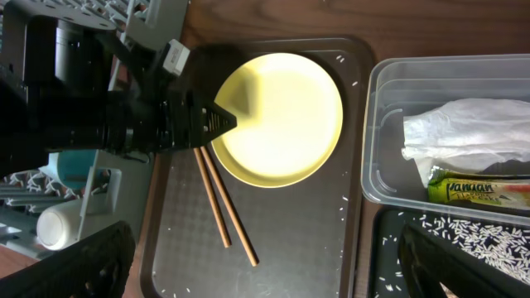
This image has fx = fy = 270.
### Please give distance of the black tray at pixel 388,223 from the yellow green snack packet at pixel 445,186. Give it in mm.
That's roughly 72 mm.

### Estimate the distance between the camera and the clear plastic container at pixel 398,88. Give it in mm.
Close to 315 mm.

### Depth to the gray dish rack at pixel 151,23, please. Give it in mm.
404 mm, roughly.

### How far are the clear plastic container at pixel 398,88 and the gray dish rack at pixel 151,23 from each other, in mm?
Around 361 mm.

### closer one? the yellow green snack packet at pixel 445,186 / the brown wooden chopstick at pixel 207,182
The yellow green snack packet.

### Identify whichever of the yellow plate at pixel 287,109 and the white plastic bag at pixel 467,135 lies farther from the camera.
The more distant is the yellow plate.

